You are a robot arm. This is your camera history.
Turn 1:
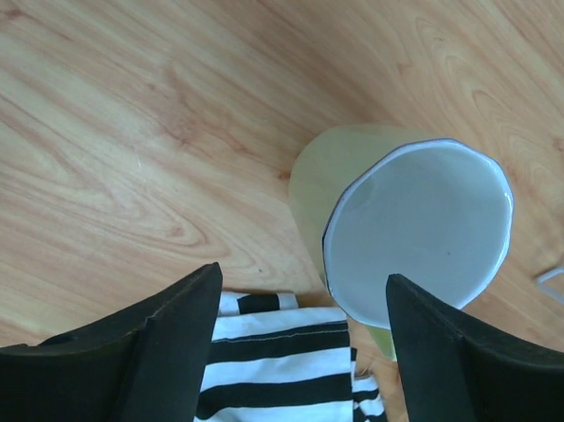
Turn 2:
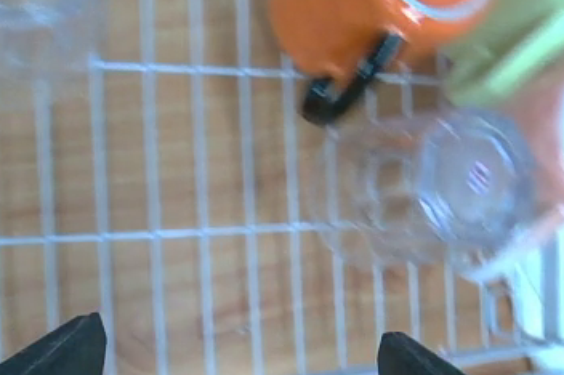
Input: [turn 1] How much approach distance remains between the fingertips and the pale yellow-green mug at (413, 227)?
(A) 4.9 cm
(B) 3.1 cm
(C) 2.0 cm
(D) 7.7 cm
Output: (A) 4.9 cm
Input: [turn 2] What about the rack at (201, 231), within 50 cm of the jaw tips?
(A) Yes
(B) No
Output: (A) Yes
